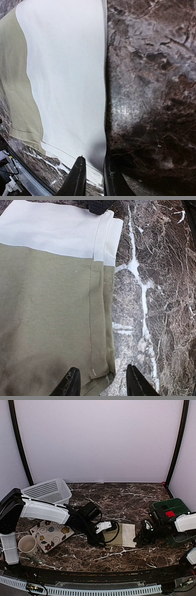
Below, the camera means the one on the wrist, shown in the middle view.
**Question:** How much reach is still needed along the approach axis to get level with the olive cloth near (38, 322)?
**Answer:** Around 3.7 centimetres forward.

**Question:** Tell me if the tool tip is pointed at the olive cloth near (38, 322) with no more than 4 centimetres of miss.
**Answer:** No

